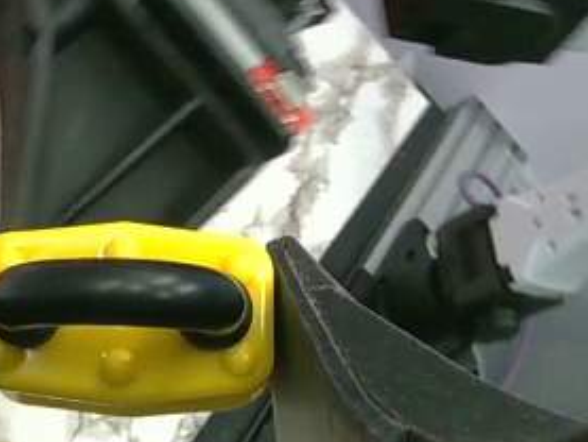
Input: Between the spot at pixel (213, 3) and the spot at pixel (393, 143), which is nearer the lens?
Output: the spot at pixel (213, 3)
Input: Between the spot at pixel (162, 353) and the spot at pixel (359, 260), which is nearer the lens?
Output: the spot at pixel (162, 353)
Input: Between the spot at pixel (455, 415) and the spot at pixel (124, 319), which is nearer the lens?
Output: the spot at pixel (455, 415)
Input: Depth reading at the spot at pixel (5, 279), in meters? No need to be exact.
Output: 0.11 m
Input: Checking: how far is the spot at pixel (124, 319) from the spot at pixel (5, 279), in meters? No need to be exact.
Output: 0.02 m
